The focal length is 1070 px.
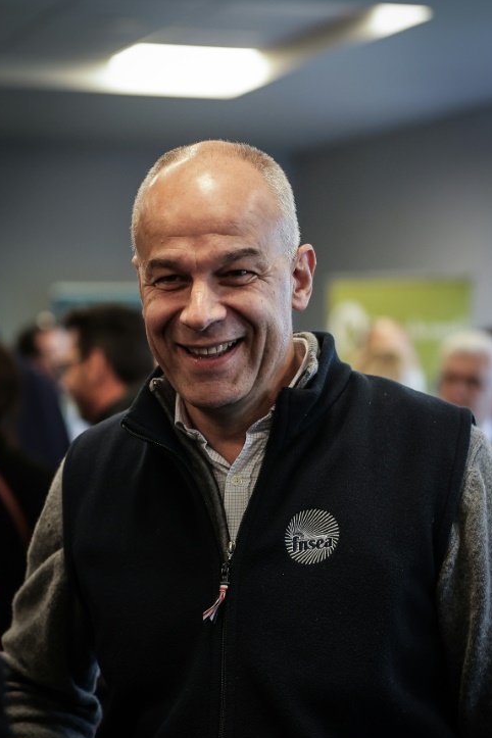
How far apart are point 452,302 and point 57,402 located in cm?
414

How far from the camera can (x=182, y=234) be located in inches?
61.3

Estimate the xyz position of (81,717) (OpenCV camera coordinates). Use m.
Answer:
(-0.27, 0.57, 1.77)

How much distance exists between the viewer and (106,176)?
10053 millimetres

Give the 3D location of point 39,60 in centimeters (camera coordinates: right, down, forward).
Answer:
(-132, -196, 685)

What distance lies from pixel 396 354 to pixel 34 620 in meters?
4.29

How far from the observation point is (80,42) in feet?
21.2

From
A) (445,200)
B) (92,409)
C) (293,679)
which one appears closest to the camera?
(293,679)

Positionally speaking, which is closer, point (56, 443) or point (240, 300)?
point (240, 300)

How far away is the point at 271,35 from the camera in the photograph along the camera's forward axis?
6.34 meters

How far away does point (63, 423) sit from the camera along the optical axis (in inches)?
175

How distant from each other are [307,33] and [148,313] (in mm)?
5093

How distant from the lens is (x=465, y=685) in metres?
1.52

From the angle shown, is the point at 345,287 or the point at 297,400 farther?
the point at 345,287

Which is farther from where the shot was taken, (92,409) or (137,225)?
(92,409)

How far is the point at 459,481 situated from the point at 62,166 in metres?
8.86

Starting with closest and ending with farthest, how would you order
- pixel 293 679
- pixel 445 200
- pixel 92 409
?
1. pixel 293 679
2. pixel 92 409
3. pixel 445 200

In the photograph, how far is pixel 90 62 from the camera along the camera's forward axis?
692cm

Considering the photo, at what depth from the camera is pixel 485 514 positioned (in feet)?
4.97

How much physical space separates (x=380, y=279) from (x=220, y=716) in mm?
7398

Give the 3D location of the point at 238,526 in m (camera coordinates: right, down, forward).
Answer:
(-0.01, 0.23, 1.58)

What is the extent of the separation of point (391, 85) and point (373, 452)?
6.36 metres

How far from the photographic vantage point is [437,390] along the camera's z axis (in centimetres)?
510
